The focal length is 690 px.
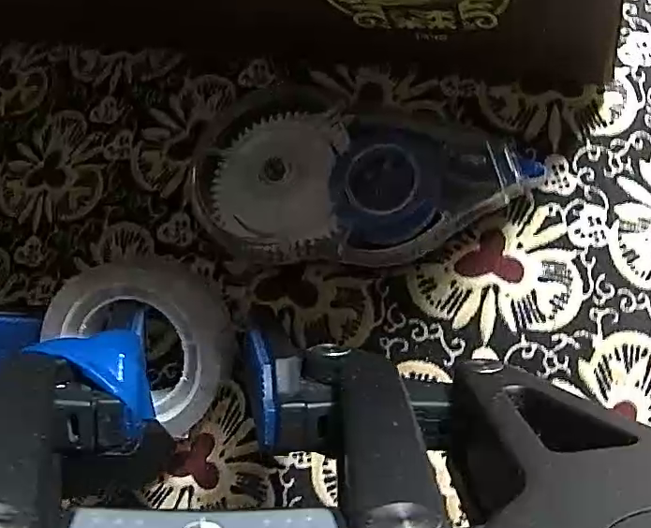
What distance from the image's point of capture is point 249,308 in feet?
0.571

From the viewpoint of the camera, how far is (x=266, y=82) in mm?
191

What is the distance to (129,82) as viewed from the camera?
0.205 metres

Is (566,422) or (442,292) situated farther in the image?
(442,292)

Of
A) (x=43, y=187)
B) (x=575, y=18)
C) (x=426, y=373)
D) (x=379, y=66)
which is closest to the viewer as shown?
(x=575, y=18)

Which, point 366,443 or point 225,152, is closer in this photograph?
point 366,443

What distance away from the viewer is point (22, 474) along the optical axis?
0.064 meters

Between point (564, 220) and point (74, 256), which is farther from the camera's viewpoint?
point (74, 256)

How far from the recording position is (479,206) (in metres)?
0.155

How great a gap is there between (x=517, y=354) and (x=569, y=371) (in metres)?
0.013

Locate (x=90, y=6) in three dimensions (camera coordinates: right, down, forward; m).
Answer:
(-0.065, -0.071, 0.177)

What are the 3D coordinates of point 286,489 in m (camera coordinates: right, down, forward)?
(-0.008, 0.053, 0.157)

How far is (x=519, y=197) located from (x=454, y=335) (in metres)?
0.037

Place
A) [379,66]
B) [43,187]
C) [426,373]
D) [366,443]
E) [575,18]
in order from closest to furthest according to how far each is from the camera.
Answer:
[366,443] → [575,18] → [426,373] → [379,66] → [43,187]

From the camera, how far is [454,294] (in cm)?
16.2

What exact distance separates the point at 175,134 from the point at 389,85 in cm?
6.3

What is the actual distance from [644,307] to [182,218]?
12.1 cm

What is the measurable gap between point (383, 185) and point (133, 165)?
0.255 ft

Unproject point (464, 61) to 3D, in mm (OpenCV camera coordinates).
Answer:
(35, -49, 166)

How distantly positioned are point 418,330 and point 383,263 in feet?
0.058

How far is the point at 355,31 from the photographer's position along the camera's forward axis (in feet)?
0.528

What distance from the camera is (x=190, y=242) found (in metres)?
0.183

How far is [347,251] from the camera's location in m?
0.161
